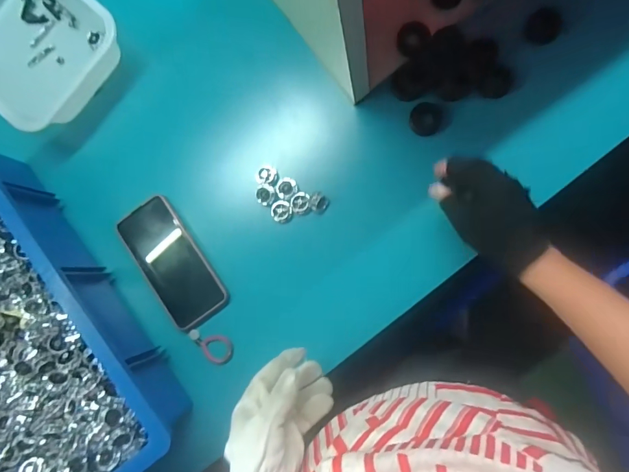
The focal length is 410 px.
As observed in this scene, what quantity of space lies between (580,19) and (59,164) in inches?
28.03

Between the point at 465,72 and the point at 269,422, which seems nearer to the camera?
the point at 269,422

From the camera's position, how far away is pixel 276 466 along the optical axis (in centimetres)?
36.5

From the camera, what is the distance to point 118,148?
0.615 metres

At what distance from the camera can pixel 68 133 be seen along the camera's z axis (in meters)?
0.589

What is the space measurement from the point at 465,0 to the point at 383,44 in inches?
4.67

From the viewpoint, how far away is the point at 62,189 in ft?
1.910

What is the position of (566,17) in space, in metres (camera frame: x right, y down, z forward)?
(0.313, -0.272, 0.515)

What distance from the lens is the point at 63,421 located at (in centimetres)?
45.5

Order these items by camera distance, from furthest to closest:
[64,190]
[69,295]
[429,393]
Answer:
[64,190], [69,295], [429,393]

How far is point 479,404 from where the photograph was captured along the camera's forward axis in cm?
37.3

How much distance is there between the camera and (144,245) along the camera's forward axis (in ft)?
1.782

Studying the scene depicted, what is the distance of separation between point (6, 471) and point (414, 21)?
745 mm

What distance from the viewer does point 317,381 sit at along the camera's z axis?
1.433 feet

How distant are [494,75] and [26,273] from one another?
620 millimetres

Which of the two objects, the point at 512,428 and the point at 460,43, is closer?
the point at 512,428

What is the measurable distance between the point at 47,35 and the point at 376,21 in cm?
50.1

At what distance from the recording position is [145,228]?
546 millimetres

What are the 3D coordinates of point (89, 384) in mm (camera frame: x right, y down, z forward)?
(-249, 164, 458)

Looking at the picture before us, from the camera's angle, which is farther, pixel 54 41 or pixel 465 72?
pixel 54 41

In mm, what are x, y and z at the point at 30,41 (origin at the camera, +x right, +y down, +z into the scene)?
(-432, -296, 631)

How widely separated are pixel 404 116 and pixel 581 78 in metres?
0.219

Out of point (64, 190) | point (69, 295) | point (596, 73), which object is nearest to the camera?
point (69, 295)
